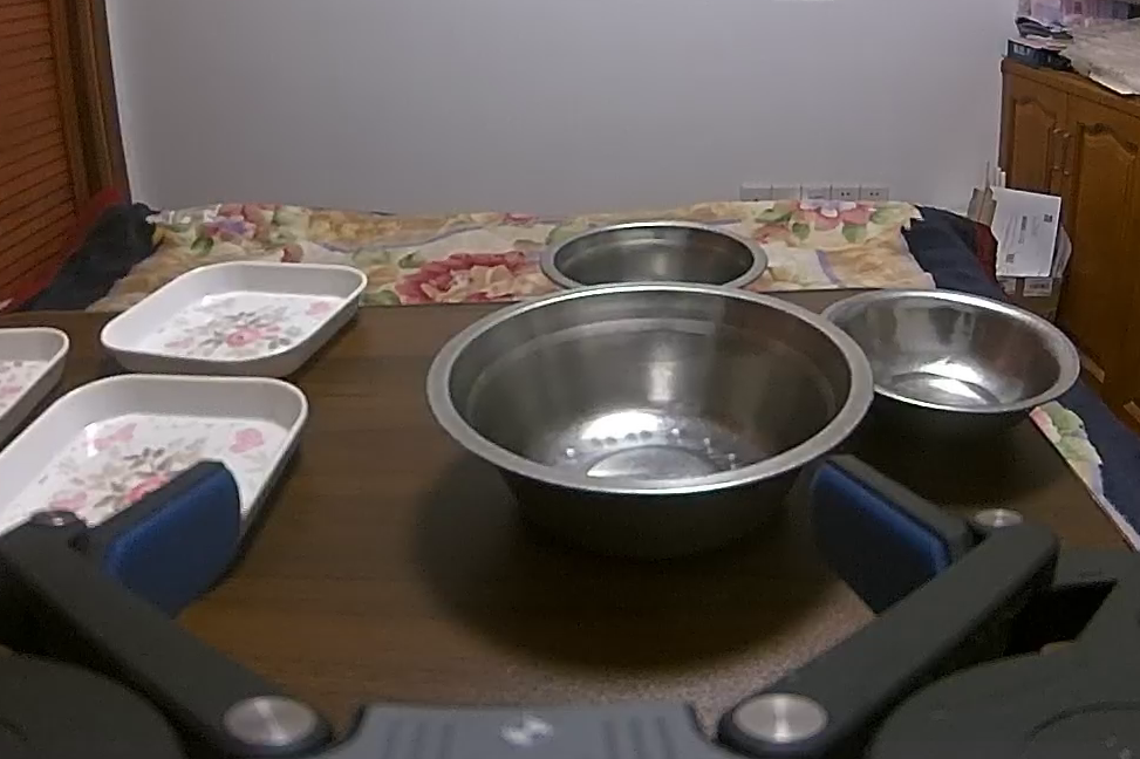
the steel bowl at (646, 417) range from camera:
39.8cm
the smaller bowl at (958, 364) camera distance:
41.1cm
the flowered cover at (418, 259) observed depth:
144.1cm
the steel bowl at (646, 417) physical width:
14.6cm
